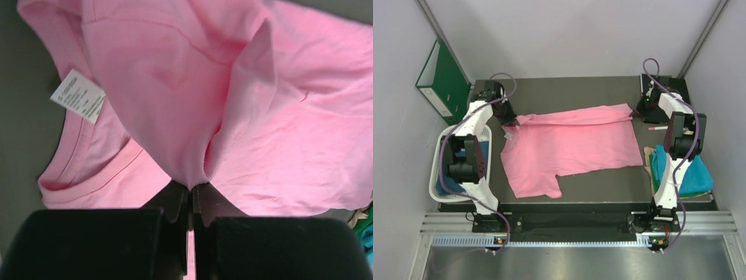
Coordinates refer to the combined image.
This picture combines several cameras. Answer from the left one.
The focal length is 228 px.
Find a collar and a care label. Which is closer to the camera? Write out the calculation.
Collar: at (87, 180), depth ≈ 23.9 cm
Care label: at (78, 95), depth ≈ 19.1 cm
Compare the depths: 19.1 < 23.9
Closer to the camera: care label
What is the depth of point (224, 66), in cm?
22.1
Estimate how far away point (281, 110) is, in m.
0.28
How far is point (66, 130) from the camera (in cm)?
20.6
